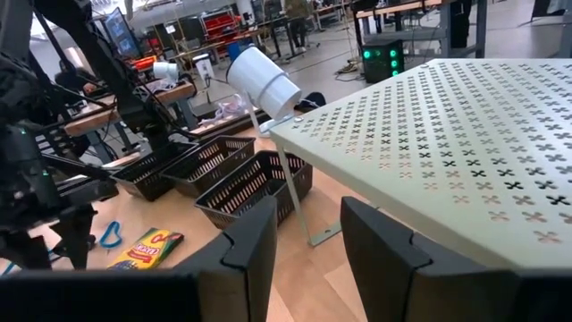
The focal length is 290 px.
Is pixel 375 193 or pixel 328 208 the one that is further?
pixel 328 208

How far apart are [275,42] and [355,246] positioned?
4734 mm

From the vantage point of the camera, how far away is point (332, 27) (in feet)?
16.374

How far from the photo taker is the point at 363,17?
3.481 meters

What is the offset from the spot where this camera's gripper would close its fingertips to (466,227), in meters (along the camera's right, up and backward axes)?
(0.062, -0.008, -0.006)

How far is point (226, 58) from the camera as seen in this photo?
4.307 meters

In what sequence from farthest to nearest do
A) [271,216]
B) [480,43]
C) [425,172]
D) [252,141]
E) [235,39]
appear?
[235,39] > [480,43] > [252,141] > [425,172] > [271,216]

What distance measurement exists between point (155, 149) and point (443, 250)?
72.7 centimetres

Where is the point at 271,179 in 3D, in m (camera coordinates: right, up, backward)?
(-0.023, -0.031, -0.486)

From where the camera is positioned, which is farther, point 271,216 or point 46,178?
point 46,178

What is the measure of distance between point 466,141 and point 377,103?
0.104 meters

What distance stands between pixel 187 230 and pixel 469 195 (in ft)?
1.292

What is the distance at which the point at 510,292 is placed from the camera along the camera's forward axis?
0.121ft

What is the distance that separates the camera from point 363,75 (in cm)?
364.4

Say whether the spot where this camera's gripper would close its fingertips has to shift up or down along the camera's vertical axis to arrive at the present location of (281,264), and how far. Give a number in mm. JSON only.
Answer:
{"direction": "down", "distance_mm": 99}

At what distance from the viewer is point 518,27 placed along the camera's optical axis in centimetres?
390.2

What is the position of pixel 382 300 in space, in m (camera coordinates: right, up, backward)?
(0.025, -0.035, -0.073)

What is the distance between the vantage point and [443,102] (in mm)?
230

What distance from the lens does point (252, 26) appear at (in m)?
4.302

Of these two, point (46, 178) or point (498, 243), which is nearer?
point (498, 243)

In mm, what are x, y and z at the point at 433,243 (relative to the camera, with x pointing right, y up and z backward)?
(35, -20, -68)

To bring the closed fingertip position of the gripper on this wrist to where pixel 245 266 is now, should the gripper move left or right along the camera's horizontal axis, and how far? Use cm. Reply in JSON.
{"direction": "left", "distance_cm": 1.8}

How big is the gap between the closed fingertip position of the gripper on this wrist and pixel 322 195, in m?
0.321

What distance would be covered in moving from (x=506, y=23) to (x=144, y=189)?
5.094 m

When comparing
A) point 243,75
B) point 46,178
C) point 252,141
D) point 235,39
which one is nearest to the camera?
point 46,178

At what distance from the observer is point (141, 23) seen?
3.606 meters

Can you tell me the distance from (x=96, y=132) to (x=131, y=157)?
1.209 meters
